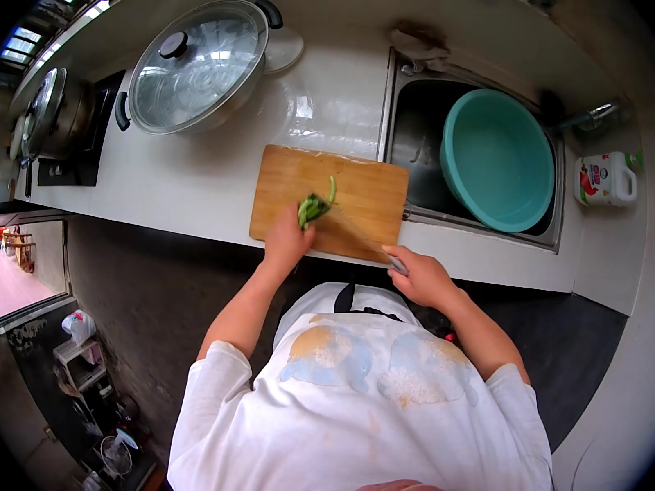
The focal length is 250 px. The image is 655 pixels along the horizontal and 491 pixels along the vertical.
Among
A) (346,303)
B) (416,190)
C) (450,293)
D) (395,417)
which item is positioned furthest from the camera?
(416,190)

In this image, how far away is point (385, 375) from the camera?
23.7cm

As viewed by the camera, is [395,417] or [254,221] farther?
[254,221]

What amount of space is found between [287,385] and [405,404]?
0.396ft

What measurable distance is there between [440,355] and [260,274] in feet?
0.95

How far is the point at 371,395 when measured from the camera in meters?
0.21

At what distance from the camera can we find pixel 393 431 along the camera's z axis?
0.555ft

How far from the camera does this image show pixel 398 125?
0.67m

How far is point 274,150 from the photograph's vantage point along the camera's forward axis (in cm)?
48.5

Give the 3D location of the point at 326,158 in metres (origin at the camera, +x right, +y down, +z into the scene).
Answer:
(-0.002, -0.174, 0.481)

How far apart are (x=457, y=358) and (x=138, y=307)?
1.84 m

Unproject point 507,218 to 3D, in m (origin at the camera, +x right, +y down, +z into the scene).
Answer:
(0.447, -0.067, 0.504)

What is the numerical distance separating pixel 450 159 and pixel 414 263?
0.947 ft

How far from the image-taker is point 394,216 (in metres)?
0.49

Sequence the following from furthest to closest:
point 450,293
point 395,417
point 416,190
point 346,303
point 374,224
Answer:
point 416,190
point 374,224
point 346,303
point 450,293
point 395,417

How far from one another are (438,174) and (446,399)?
25.97 inches

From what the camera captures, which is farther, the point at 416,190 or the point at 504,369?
the point at 416,190

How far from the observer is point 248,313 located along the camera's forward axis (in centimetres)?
37.2

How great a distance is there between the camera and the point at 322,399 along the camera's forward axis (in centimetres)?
20.4

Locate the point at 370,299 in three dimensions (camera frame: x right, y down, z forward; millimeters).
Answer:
(75, 96, 431)

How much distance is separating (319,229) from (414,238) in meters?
0.20

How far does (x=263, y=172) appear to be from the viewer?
0.49 metres
